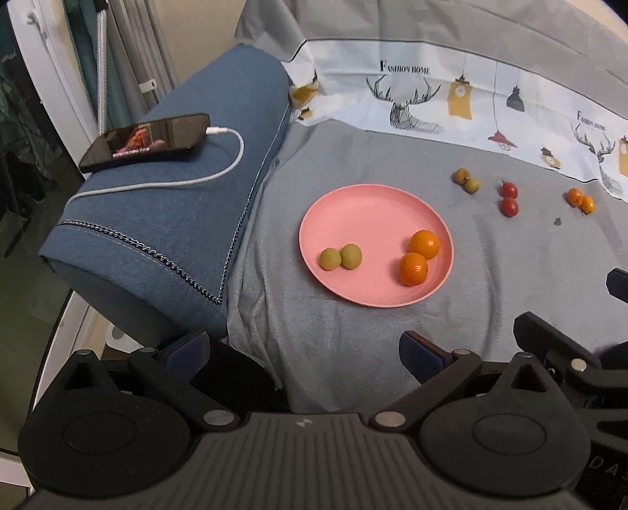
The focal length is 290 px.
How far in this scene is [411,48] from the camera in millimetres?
514

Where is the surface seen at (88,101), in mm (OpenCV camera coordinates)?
(-723, -534, 650)

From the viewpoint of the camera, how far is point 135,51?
53.9 centimetres

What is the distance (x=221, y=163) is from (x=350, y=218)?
192 mm

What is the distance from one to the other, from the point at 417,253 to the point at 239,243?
22.4cm

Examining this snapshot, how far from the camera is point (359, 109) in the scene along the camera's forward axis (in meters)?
0.60

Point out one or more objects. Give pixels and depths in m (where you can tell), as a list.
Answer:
- white charging cable (213, 177)
- blue cushion (188, 196): 0.267 m
- phone (145, 141): 0.272 m
- pink plate (365, 204): 0.413 m

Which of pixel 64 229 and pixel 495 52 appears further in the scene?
pixel 495 52

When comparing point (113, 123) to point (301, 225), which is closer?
point (301, 225)

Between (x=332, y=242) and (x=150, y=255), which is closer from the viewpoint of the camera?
(x=150, y=255)

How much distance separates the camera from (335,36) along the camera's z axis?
0.52 meters

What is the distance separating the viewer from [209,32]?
2.304ft

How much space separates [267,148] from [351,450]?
474 millimetres

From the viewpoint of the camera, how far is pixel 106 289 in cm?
21.5

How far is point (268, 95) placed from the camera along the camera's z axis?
1.501 ft

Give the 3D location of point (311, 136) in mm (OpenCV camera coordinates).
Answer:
(9, -241, 523)

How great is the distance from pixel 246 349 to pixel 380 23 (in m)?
0.71

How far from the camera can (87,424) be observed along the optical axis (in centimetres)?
4.5
